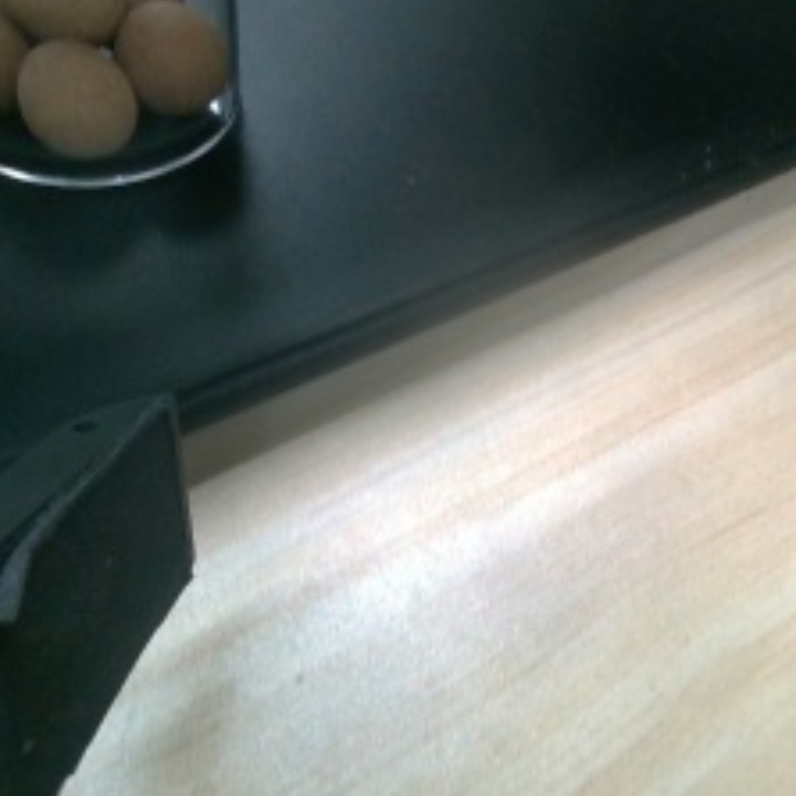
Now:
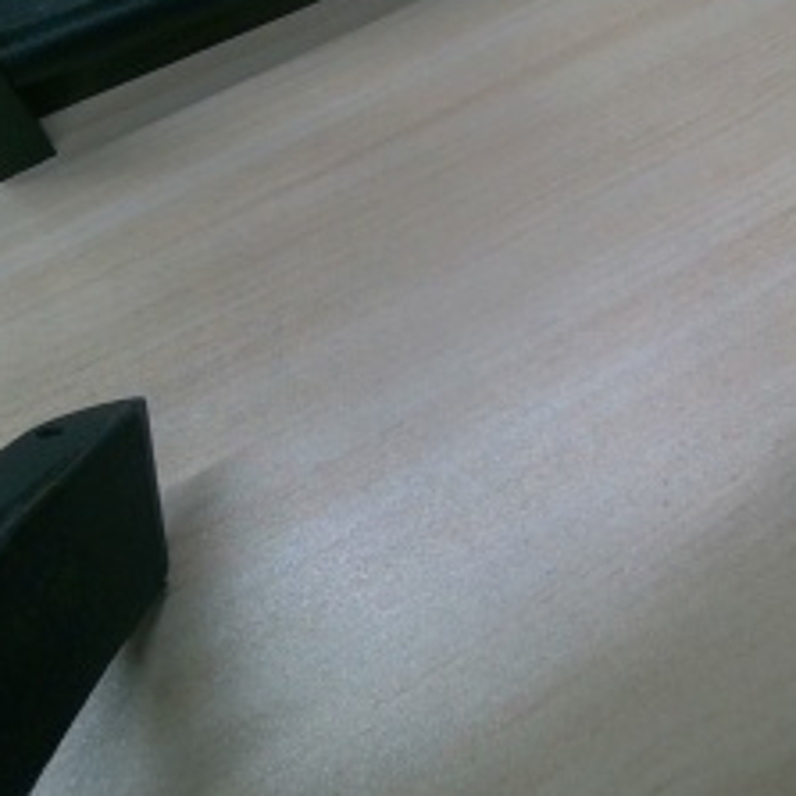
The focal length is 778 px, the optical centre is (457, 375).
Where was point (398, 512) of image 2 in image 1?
out of view
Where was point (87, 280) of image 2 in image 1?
out of view
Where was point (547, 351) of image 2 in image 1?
out of view
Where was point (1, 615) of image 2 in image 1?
on the gripper
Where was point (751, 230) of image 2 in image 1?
out of view
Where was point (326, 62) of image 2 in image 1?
hidden
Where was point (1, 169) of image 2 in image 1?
out of view
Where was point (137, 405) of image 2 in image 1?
on the gripper
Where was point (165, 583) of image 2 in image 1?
on the gripper
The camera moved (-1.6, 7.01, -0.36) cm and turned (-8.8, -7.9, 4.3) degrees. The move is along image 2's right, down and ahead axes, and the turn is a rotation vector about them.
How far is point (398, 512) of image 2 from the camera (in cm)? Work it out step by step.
Same point in image 1: out of view, so can't triangulate
Estimated depth ≈ 10.5 cm
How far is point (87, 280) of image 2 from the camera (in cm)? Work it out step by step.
Same point in image 1: out of view, so can't triangulate
Estimated depth ≈ 12.1 cm
